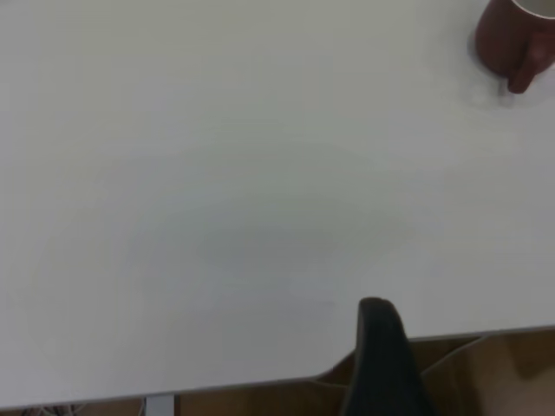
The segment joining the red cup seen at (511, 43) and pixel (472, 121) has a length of 8.4 cm.
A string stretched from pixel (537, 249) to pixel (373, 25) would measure 31.0 cm.
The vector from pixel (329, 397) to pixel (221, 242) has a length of 70.0 cm.
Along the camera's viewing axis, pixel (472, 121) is 56.5 cm out.
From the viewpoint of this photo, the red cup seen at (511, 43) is 54.2 cm away.
